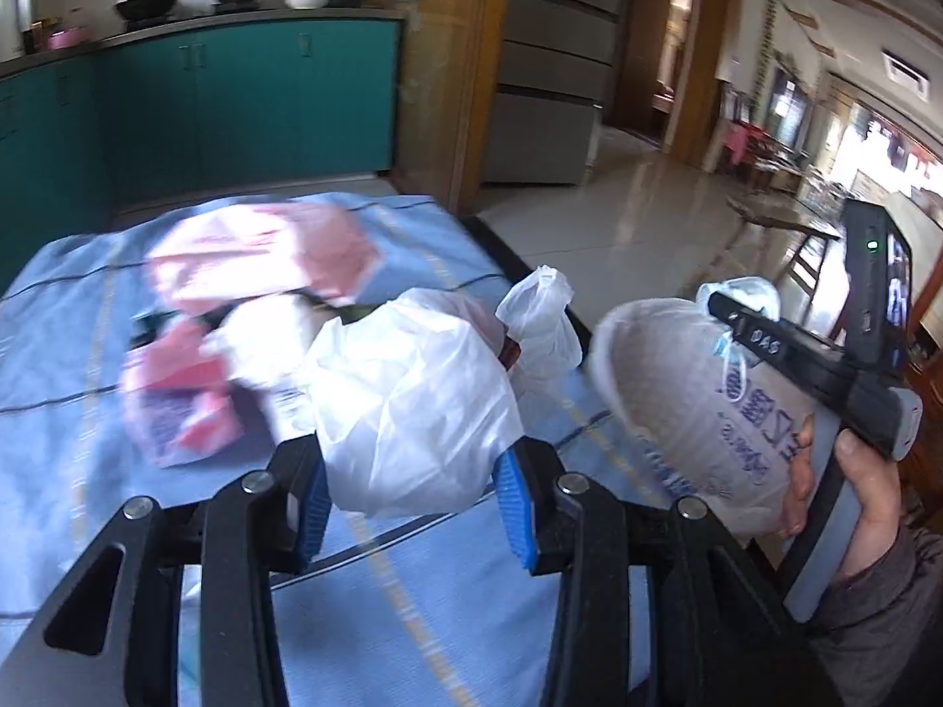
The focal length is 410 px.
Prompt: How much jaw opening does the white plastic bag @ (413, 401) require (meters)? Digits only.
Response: 0.05

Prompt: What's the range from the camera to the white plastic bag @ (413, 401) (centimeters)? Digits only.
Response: 9

